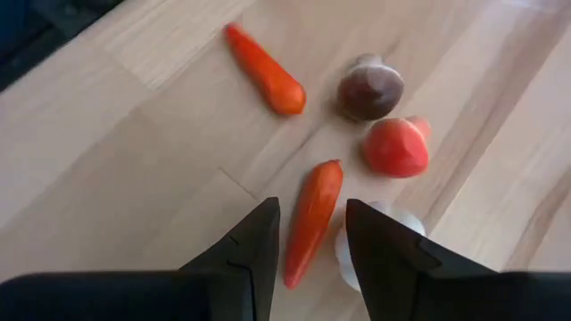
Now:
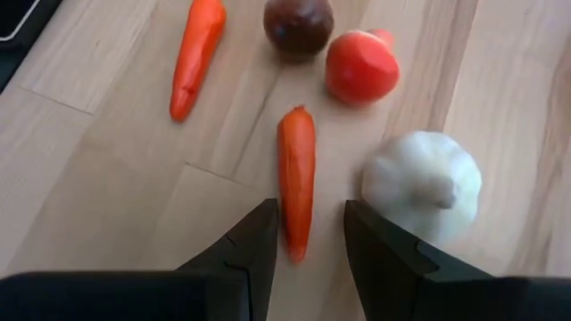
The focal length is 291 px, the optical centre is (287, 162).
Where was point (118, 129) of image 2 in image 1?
[171, 114]
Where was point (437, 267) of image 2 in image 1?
on the gripper
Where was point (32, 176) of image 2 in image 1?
[79, 127]
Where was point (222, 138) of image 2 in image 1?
[260, 158]
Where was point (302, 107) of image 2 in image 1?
[337, 161]
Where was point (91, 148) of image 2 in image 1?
[141, 122]
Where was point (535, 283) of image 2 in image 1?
on the gripper
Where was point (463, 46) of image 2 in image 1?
[479, 156]
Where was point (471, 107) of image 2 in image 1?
[468, 208]
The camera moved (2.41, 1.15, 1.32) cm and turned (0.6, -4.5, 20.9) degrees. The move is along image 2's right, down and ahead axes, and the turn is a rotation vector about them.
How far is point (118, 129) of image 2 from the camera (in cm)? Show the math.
In image 1: (171, 114)
Lens distortion: small
Without the rotation = (171, 114) rotated by (-0.6, 4.5, -20.9) degrees = (188, 158)
Shift in x = 188 - 118 = 70 px
Pixels from centre = 188 - 287 = -99 px
Depth = (focal length * move right - pixels from centre * move ahead) / shift = (291 * 2.41 - (-99) * 1.32) / 70 = (701.31 - (-130.68)) / 70 = 831.99 / 70 = 11.9 cm
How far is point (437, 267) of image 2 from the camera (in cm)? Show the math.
In image 1: it moves with the camera, so can't triangulate
Depth: about 6.0 cm
